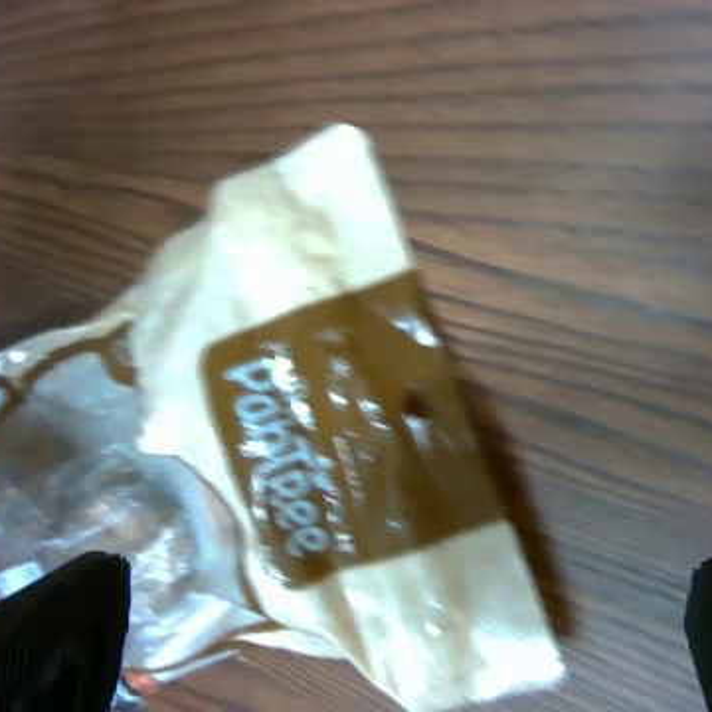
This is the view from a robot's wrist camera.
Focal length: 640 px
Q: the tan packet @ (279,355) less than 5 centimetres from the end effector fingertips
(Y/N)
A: N
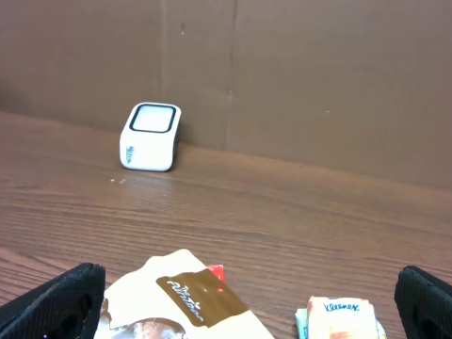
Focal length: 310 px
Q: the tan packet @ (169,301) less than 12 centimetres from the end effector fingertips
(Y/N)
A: N
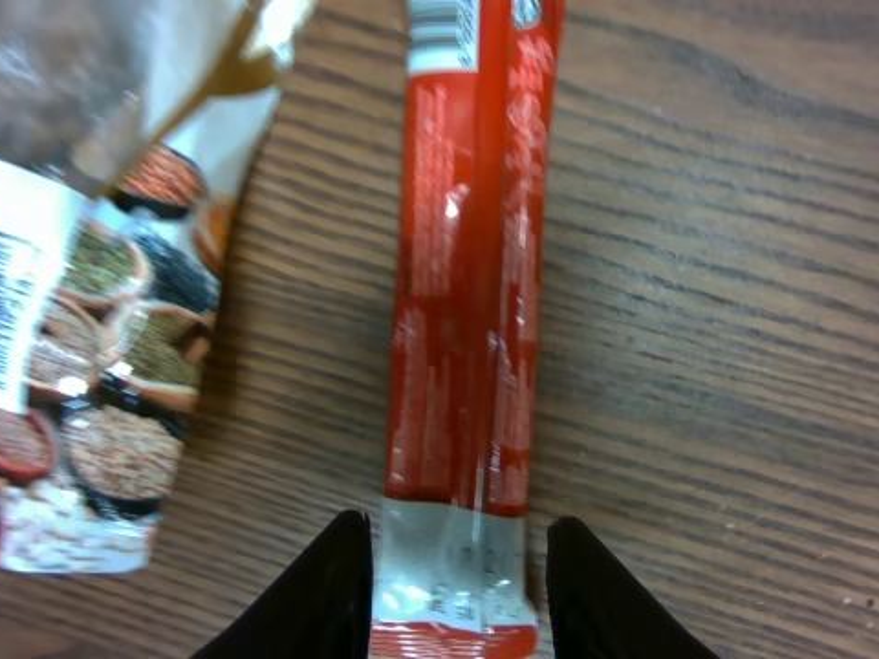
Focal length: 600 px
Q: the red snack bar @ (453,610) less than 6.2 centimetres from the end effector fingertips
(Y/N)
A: Y
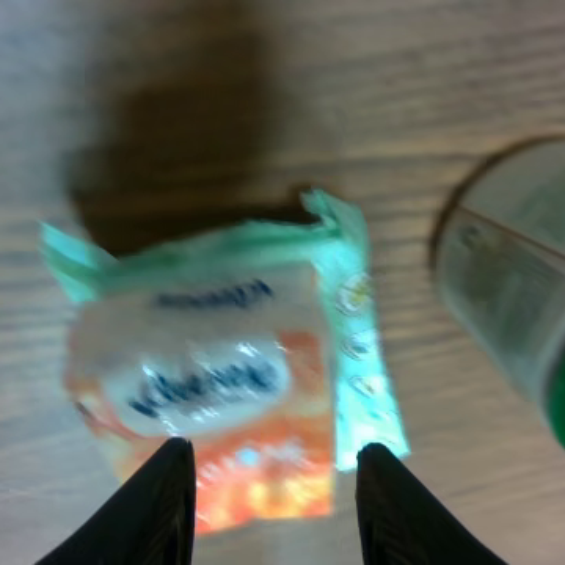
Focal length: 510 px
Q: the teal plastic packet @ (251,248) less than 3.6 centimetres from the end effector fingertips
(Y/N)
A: N
